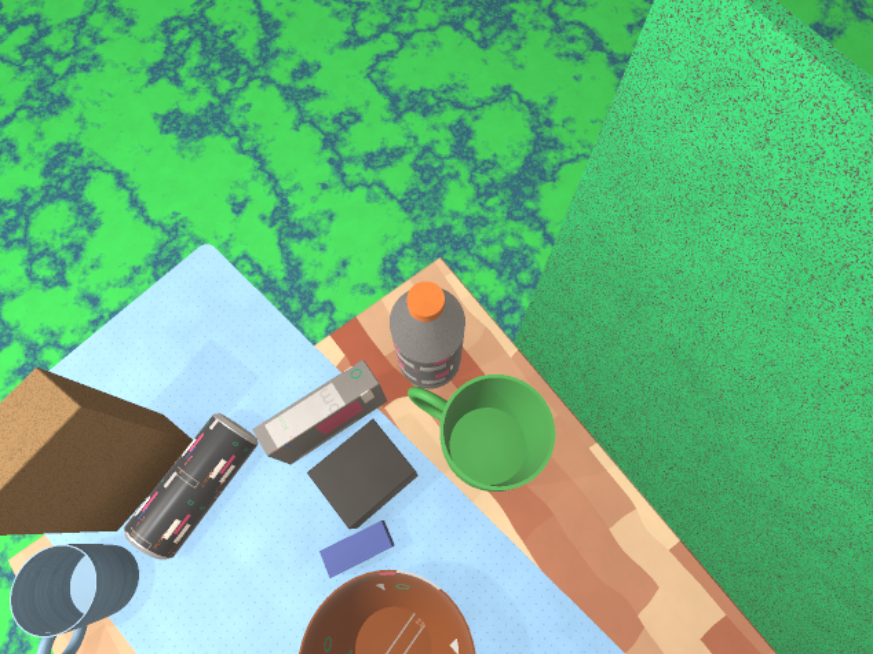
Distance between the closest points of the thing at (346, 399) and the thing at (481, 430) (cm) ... 2.5 centimetres
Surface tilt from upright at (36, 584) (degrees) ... 2°
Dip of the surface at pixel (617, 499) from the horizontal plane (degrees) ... 0°
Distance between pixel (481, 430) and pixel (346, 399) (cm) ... 15.3 centimetres
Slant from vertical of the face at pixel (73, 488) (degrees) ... 0°
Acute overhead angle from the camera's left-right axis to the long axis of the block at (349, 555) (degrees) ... 25°
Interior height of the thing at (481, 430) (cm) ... 10.5 centimetres
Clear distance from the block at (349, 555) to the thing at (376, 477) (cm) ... 0.5 centimetres
